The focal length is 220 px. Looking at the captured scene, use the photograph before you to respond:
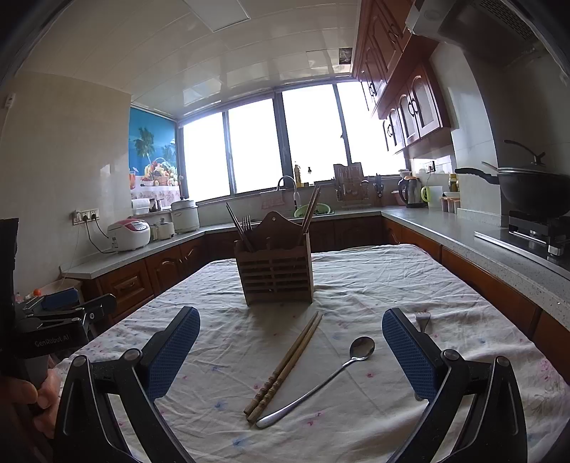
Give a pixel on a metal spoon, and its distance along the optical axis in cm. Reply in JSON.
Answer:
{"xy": [321, 381], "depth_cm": 21.8}

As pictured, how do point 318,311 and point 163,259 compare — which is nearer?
point 318,311

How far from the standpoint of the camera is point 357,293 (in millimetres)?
432

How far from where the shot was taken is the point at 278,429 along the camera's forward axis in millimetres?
156

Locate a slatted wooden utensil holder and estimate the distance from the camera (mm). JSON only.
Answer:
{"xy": [276, 274], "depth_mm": 429}

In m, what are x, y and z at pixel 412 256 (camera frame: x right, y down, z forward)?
(0.366, 0.035, 0.581)

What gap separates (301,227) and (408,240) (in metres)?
0.73

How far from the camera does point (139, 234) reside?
1220 millimetres

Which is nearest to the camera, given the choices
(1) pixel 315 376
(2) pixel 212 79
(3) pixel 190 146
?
(1) pixel 315 376

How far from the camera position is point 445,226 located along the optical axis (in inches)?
27.11

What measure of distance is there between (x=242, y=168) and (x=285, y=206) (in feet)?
2.43

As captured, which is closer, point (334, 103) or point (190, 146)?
point (334, 103)

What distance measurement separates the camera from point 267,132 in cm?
222.9

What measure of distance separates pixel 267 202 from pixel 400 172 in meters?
1.39

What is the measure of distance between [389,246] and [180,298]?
68.2 cm

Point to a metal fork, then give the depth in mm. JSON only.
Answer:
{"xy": [423, 320], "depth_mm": 274}

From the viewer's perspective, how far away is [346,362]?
0.798ft

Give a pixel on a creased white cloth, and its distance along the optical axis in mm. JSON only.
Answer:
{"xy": [221, 356], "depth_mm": 282}

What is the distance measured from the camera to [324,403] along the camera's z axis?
0.18 metres

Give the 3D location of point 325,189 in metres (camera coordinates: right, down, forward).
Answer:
(0.340, -0.520, 2.008)

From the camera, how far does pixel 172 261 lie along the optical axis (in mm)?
1355
